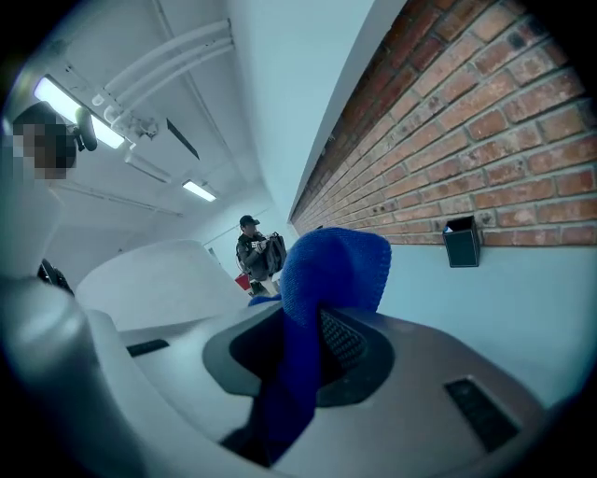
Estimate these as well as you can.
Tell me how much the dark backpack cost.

The photo can't show what the backpack cost, so I can't tell.

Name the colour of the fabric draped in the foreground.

Bright blue

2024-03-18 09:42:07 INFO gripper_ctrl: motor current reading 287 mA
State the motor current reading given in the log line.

287 mA

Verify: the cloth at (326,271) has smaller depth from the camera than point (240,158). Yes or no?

yes

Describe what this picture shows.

A wide-angle view of a room with a brick and pale wall, a blue cloth in a grey device up close, and a person in a cap holding a dark bag in the background.

